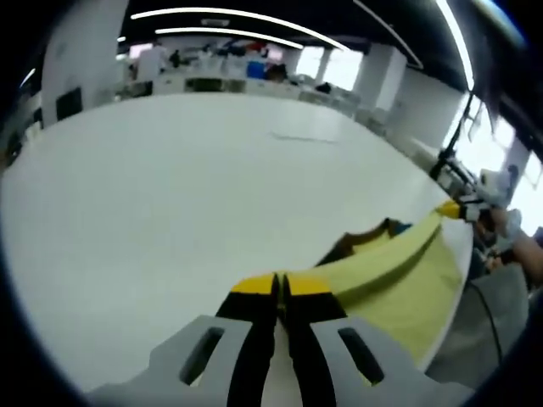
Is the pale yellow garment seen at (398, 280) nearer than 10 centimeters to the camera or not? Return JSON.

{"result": false}

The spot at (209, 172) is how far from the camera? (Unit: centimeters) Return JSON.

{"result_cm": 27.8}

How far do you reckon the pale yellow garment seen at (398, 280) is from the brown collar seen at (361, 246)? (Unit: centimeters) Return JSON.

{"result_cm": 7.6}

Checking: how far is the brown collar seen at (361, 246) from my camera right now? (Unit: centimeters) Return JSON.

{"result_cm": 22.7}

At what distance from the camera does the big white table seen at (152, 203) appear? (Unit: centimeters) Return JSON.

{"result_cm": 20.0}

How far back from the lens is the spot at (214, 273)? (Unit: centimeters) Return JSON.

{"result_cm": 16.0}

